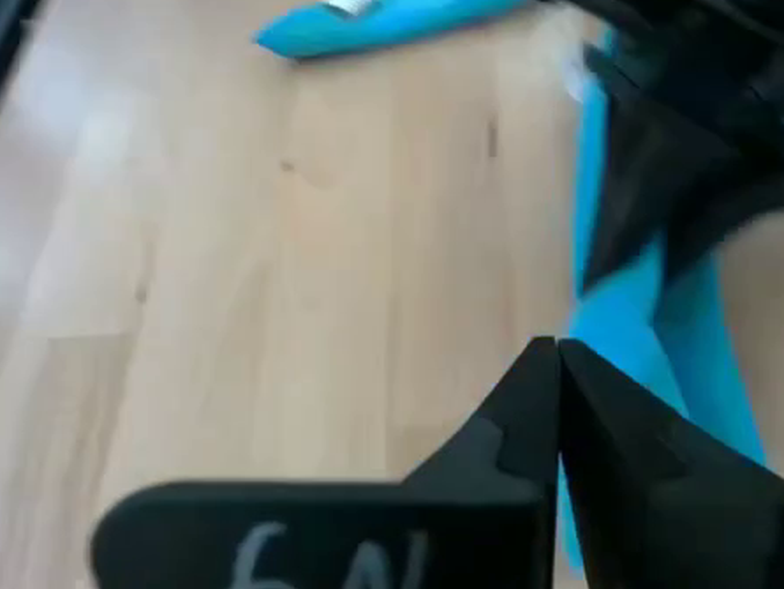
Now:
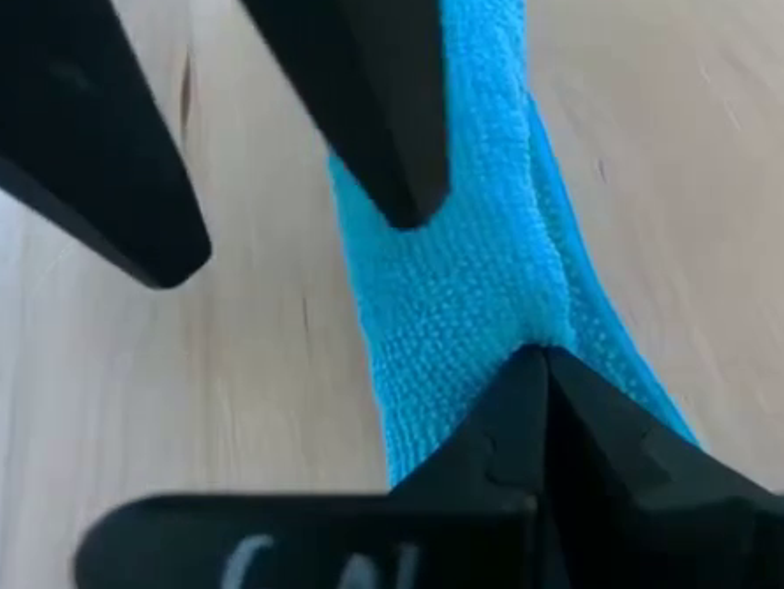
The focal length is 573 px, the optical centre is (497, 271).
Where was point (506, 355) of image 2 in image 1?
moved
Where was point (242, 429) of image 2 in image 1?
hidden
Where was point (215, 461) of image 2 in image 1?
hidden
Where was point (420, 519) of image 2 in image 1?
on the gripper
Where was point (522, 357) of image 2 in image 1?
on the gripper
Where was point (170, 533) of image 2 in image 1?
on the gripper
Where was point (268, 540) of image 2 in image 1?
on the gripper
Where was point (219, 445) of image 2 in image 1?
hidden
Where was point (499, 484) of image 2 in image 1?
on the gripper
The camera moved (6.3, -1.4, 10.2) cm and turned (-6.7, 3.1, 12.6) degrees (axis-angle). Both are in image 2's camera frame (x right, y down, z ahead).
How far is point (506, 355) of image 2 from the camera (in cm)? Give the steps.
In image 1: it moved, so can't triangulate
Depth by eye ≈ 10.2 cm
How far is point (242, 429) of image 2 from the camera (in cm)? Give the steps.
In image 1: hidden, so can't triangulate
Depth by eye ≈ 11.2 cm
